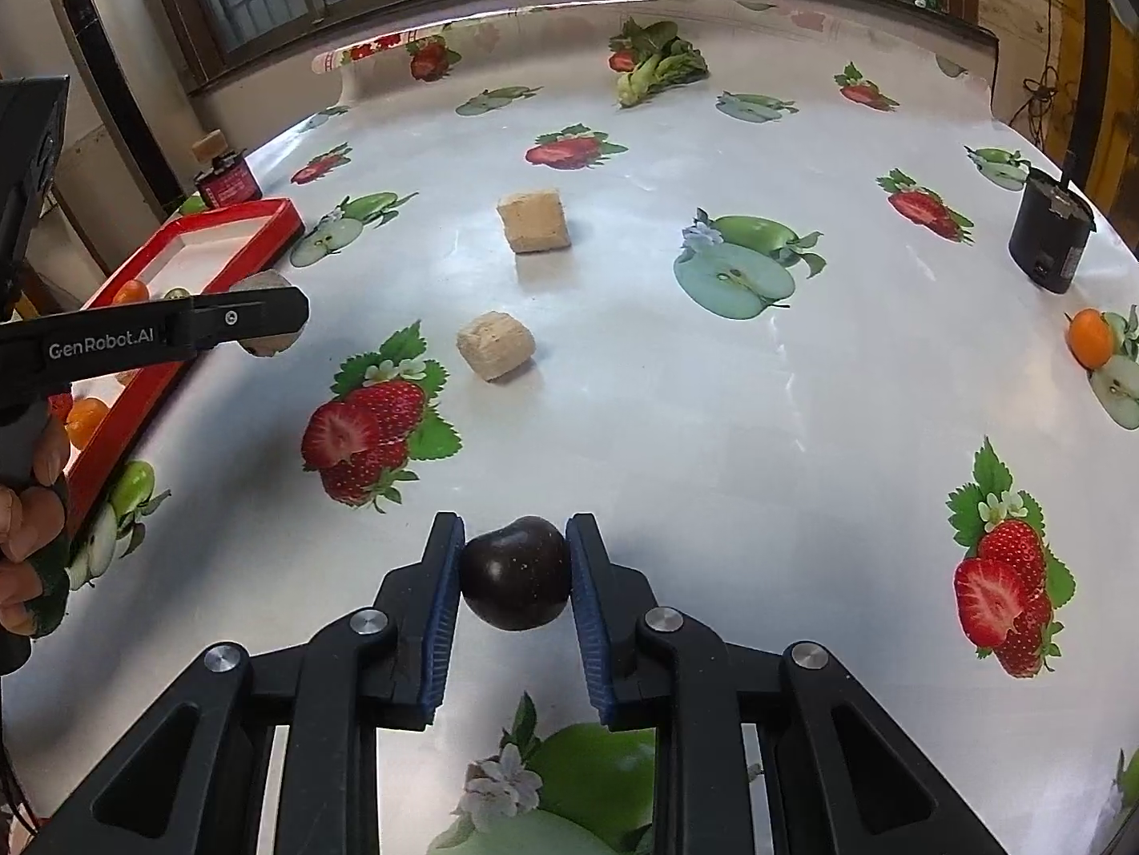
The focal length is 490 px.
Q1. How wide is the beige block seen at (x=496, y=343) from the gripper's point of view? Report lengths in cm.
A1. 2.6 centimeters

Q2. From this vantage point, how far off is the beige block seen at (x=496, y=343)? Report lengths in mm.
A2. 189 millimeters

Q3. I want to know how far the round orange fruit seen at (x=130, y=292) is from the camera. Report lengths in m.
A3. 0.312 meters

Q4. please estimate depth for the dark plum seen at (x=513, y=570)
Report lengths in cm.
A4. 10.3 centimeters

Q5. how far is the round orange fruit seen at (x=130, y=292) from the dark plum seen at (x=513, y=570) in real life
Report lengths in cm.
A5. 39.9 centimeters

